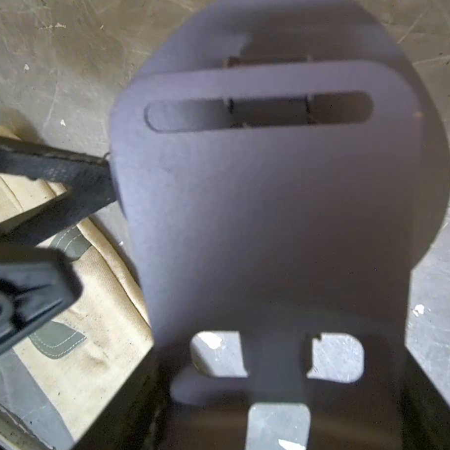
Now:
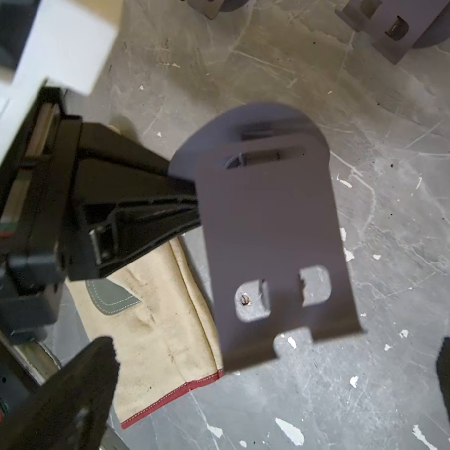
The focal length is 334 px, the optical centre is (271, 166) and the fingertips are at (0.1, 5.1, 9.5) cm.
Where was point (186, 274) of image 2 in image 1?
[131, 289]
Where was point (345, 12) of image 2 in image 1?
out of view
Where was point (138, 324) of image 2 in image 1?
[91, 363]
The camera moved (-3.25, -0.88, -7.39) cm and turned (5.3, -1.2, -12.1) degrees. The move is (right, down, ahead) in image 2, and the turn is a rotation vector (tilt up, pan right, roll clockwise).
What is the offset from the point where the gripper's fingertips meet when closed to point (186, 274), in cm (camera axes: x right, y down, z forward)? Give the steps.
In image 1: (131, 289)
Lens distortion: small
Without the rotation = (131, 289) rotated by (-5.3, 1.2, 12.1) degrees = (108, 291)
Parallax in x = 108 - 186 = -78 px
Pixels from centre = 108 - 271 = -163 px
Depth = (focal length · move right - pixels from centre · move ahead) / parallax = (334 · (-3.25) - (-163) · (-7.39)) / (-78) = (-1085.5 - 1204.57) / (-78) = -2290.07 / (-78) = 29.4 cm
Right of the camera ≈ -7.5 cm
Down from the camera ≈ 8.9 cm
From the fingertips = (right, down, depth) - fingertips = (-7.5, 8.9, 29.4) - (0.1, 5.1, 9.5) = (-7.6, 3.8, 19.9) cm
Would the fingertips close on that exact spot? no
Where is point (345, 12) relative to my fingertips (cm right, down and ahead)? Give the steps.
In image 1: out of view, so can't triangulate
Estimated depth ≈ 25.7 cm
Right of the camera ≈ 5.7 cm
Down from the camera ≈ -11.0 cm
From the fingertips = (right, down, depth) - fingertips = (5.7, -11.0, 25.7) - (0.1, 5.1, 9.5) = (5.6, -16.1, 16.2) cm
Would the fingertips close on that exact spot? no
